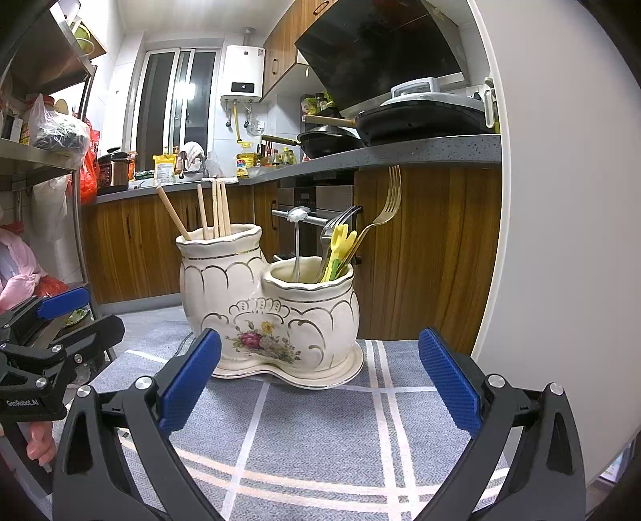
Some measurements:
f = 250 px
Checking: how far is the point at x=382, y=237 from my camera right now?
55.7 centimetres, roughly.
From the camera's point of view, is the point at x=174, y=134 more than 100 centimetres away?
Yes
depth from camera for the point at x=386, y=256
55.3 centimetres or so.
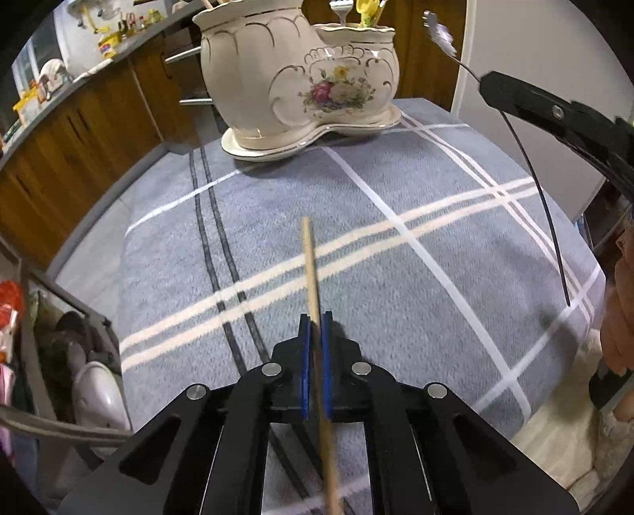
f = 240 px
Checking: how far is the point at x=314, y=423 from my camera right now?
10.3 centimetres, roughly.
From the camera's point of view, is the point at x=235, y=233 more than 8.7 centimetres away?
Yes
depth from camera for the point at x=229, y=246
16.5 centimetres or so.
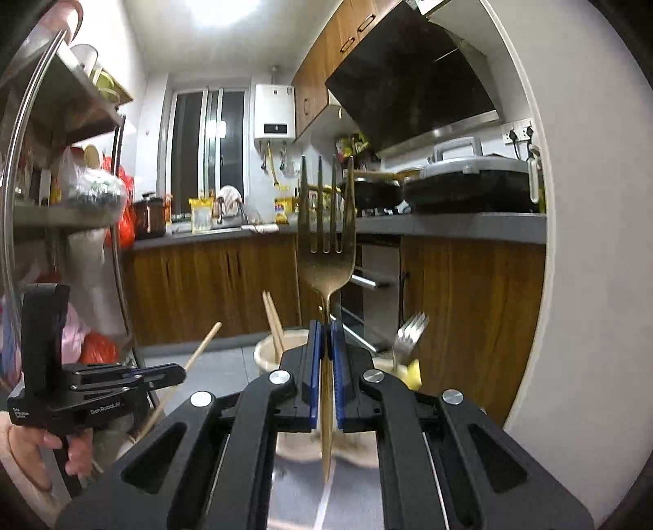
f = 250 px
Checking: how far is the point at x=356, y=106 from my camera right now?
127.0 centimetres, roughly.
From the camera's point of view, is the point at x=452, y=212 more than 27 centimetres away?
Yes
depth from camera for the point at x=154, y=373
17.0 centimetres or so.
